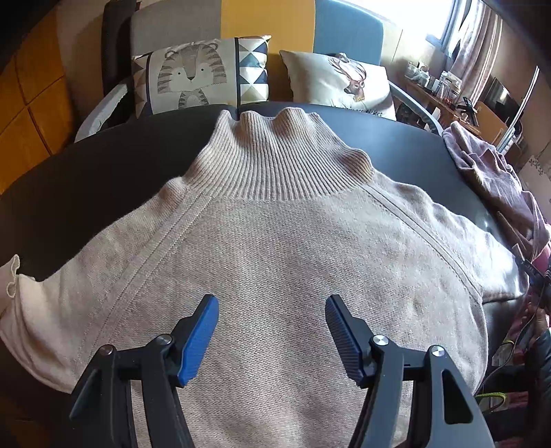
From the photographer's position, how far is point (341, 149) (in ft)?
0.898

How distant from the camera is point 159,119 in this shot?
0.307 metres

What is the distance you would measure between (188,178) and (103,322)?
0.176 metres

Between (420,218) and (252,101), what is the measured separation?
69.5cm

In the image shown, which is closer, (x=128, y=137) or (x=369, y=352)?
(x=369, y=352)

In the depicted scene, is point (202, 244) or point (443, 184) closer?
point (202, 244)

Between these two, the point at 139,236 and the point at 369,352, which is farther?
the point at 139,236

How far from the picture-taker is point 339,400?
122mm

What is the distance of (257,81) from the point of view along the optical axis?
609 mm

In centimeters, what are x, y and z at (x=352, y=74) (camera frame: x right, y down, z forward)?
(32.5, -65.8, 60.5)

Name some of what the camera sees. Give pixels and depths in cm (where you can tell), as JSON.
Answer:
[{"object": "dark ottoman", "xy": [103, 165], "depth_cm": 24.5}, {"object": "small frilled cuff", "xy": [12, 276]}]

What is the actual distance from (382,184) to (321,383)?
244 millimetres

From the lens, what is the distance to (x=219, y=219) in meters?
0.196

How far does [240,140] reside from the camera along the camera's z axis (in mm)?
269

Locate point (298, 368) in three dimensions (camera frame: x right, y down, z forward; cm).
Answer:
(2.1, 9.7, 13.7)

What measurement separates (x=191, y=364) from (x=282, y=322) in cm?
9.4

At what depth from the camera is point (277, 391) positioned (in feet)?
0.418

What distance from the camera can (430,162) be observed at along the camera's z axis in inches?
13.09
